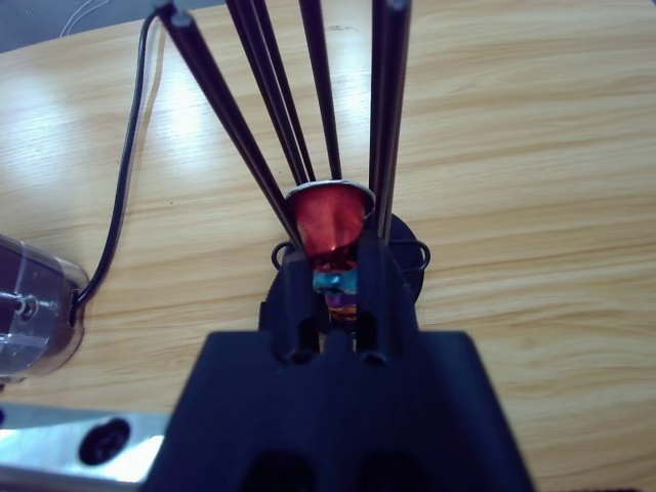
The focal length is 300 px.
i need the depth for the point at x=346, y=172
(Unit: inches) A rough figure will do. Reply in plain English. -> The picture puts the point at x=346, y=172 at a depth of 11 in.
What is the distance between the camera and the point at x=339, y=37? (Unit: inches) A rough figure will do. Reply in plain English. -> In camera coordinates, the point at x=339, y=37 has a depth of 13 in.
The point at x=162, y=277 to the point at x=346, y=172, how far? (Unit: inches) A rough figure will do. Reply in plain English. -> The direct distance between the point at x=162, y=277 and the point at x=346, y=172 works out to 7 in.
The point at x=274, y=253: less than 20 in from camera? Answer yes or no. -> yes
